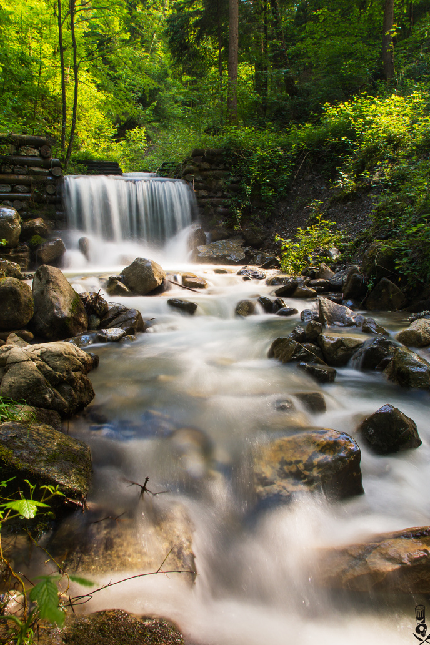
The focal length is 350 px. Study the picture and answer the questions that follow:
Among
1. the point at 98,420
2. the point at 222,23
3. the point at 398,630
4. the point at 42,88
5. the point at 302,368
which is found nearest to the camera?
the point at 398,630

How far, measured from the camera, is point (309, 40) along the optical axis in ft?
46.0

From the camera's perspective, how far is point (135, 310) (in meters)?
5.46

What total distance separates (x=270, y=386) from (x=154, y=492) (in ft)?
5.55

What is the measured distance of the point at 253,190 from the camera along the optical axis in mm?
11353

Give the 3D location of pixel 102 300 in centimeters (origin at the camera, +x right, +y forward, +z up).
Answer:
(-176, 545, 34)

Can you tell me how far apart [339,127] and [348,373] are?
29.7 feet

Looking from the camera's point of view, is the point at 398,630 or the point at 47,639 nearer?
the point at 47,639

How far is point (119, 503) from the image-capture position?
228 cm

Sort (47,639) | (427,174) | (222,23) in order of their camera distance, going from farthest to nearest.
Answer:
(222,23) > (427,174) > (47,639)

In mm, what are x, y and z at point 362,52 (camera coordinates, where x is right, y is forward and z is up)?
(5656, 13330, 10322)

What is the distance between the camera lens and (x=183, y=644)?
1.43m

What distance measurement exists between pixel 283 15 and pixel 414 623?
2051cm

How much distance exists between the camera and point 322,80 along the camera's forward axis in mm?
13662

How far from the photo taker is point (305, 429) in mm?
2834

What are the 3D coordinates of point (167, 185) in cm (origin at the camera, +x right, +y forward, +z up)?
(-152, 1111, 436)

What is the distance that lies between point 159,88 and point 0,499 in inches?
1127

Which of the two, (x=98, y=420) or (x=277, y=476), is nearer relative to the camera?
(x=277, y=476)

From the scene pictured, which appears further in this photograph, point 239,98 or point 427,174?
point 239,98

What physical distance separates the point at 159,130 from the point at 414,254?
80.7 ft

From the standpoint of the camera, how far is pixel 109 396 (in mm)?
3531

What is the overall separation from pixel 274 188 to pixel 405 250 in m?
6.26

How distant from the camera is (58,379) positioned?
9.89 feet
